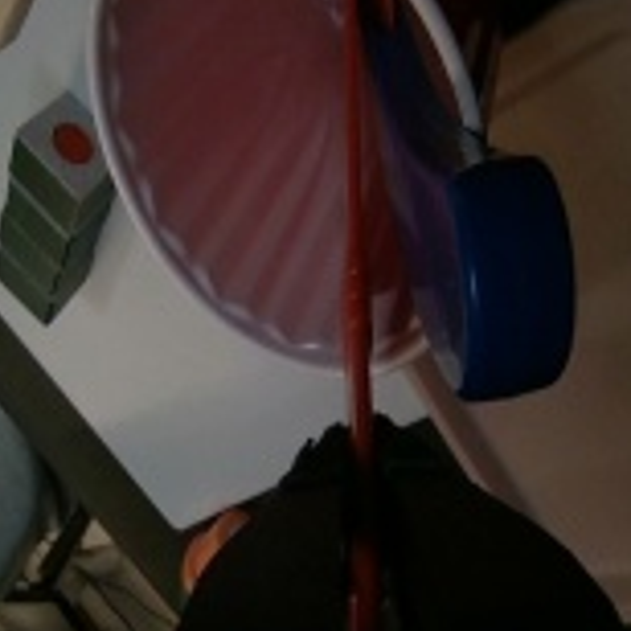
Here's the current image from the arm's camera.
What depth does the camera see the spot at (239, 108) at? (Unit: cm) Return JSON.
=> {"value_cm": 19.9}
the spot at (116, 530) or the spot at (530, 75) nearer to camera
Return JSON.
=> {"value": "spot at (530, 75)"}
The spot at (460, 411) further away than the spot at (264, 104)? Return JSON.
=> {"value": true}
